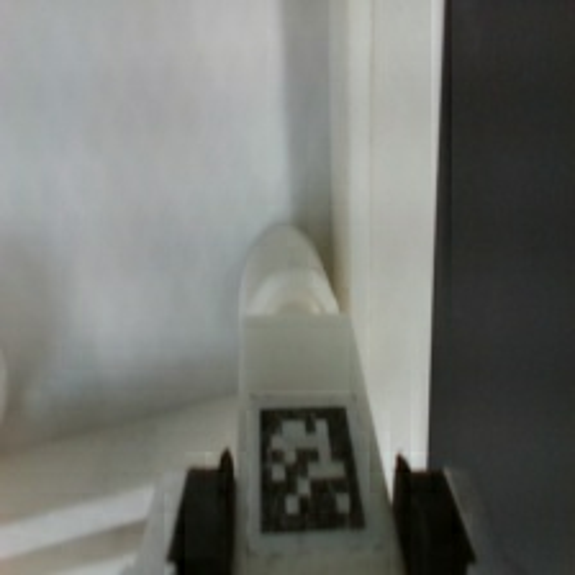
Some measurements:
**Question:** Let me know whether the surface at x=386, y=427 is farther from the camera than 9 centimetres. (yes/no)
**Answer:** yes

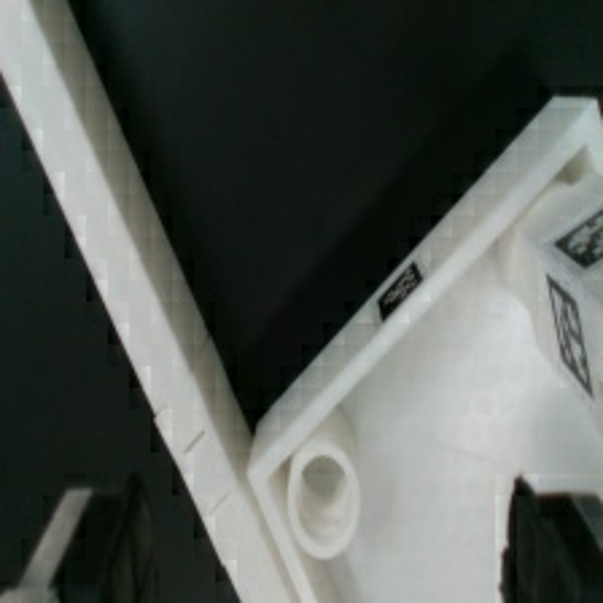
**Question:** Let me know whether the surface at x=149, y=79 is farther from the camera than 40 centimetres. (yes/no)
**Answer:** no

